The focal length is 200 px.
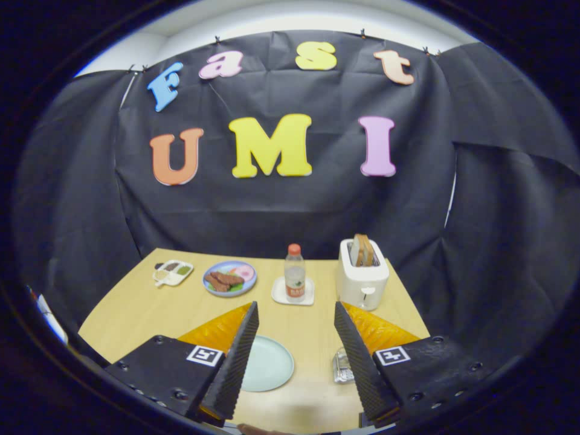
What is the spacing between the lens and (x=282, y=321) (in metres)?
0.485

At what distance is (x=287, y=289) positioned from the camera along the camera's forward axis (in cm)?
54.9

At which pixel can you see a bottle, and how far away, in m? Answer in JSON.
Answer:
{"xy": [294, 272], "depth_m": 0.507}

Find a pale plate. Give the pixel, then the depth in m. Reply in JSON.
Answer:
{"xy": [269, 363], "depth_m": 0.331}

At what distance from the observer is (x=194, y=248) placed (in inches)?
36.70

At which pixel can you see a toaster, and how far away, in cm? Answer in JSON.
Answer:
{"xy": [362, 278], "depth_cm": 44.2}

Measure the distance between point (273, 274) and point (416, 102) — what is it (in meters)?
1.108

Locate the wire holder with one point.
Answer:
(343, 365)

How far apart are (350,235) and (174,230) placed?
0.899 meters

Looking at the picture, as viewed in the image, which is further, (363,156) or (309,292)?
(363,156)

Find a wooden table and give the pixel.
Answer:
[137,308]

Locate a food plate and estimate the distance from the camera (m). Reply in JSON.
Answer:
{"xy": [229, 278], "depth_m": 0.634}

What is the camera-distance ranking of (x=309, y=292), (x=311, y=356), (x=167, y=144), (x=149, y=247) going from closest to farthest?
(x=311, y=356) → (x=309, y=292) → (x=167, y=144) → (x=149, y=247)

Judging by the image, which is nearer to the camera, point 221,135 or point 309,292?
point 309,292

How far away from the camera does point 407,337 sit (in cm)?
7.2

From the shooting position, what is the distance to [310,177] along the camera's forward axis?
0.808 m

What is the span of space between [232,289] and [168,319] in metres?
0.269

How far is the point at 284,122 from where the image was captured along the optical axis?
2.433ft

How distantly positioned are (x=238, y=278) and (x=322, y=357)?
0.420 m

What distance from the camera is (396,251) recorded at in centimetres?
86.6

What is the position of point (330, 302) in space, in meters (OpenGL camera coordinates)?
(0.124, -0.308, -0.553)

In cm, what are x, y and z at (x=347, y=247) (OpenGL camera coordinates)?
(18.5, -11.1, -60.8)

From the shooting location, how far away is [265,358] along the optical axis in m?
0.347
